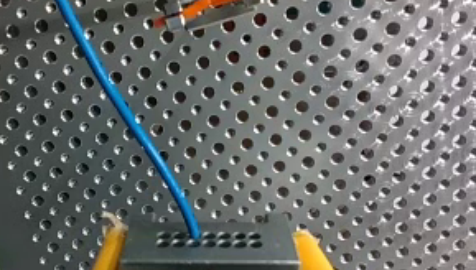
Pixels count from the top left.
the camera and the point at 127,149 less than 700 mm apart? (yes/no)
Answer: Yes
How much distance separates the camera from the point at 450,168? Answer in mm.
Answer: Roughly 340 mm.
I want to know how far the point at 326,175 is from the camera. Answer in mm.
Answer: That's 344 mm.
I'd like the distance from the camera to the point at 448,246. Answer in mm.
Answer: 355 mm, roughly.
